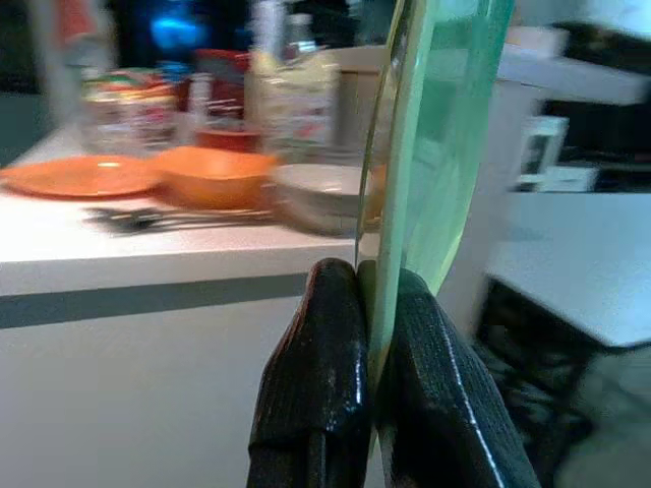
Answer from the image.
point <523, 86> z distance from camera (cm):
53.6
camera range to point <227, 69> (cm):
87.4
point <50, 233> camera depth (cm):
43.4
